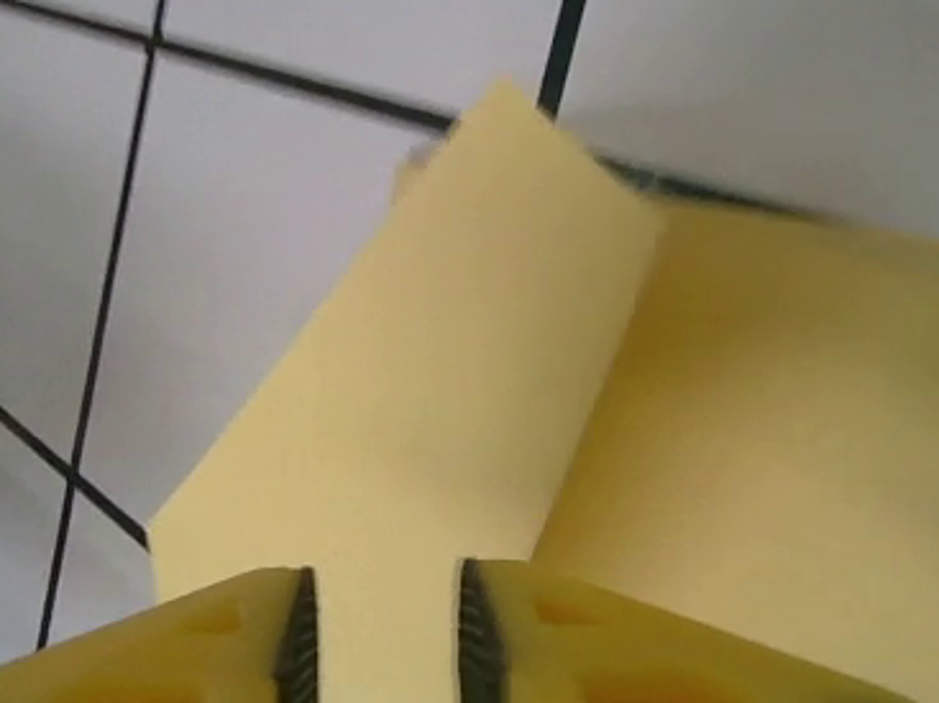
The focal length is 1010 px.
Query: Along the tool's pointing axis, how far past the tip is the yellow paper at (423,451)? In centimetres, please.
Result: 3.6
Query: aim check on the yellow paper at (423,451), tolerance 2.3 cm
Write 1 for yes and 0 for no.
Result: 1
